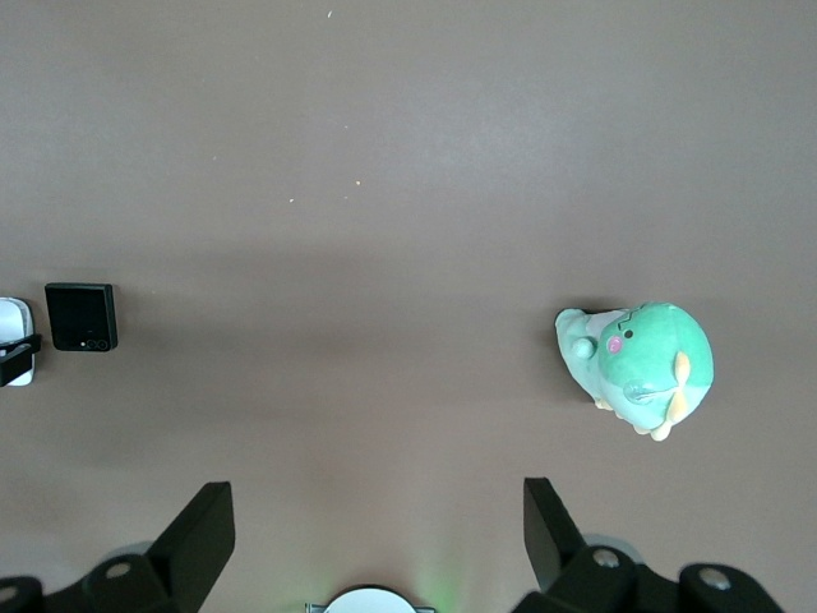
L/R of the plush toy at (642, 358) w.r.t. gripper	right
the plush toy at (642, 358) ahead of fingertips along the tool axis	29 centimeters
